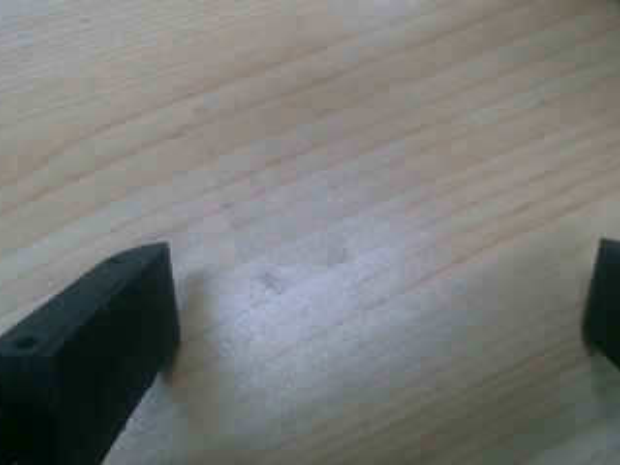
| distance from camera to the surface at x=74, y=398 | 6 centimetres |
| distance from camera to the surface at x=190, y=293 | 10 centimetres |
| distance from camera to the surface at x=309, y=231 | 11 centimetres |
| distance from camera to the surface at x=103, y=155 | 12 centimetres |
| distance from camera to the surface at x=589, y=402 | 9 centimetres |
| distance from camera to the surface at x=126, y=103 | 12 centimetres |
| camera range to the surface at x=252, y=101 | 12 centimetres |
